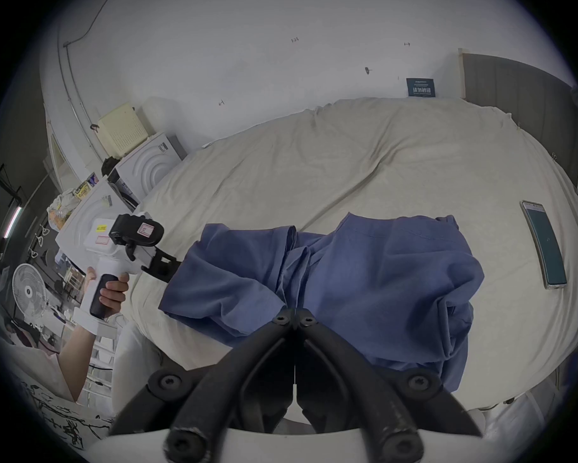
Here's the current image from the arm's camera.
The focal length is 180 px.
I'm trying to tell which is farther from the camera, the point at x=386, y=330 or the point at x=140, y=273. Answer in a sentence.
Answer: Looking at the point at x=386, y=330 and the point at x=140, y=273, the one further back is the point at x=140, y=273.
Given the point at x=349, y=239 and the point at x=313, y=388, return the one closer to the camera. Answer in a sentence.
Answer: Of the point at x=349, y=239 and the point at x=313, y=388, nearest the camera position is the point at x=313, y=388.
Camera-to-point at x=185, y=152 range? Tell me briefly.
Answer: The point at x=185, y=152 is at a depth of 144.2 cm.
